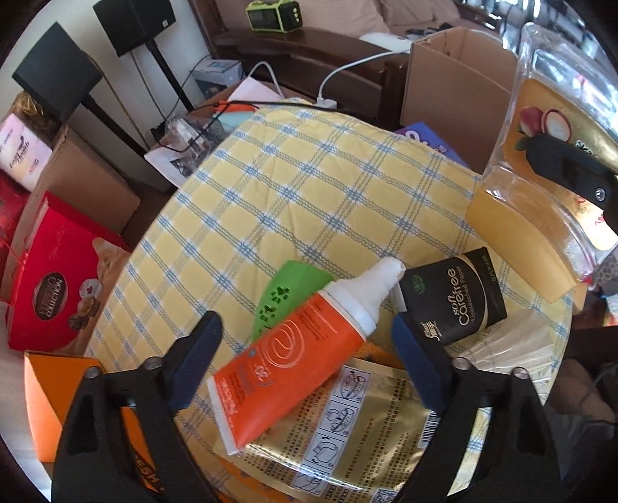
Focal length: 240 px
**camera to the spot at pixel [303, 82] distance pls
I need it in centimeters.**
44.3cm.

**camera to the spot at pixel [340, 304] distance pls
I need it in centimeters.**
10.0cm.

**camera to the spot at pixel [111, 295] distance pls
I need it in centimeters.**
18.2cm.

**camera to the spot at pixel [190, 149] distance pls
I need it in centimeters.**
40.6cm.

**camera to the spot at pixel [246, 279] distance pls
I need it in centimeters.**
17.0cm.

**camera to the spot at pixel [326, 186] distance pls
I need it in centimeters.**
18.8cm.

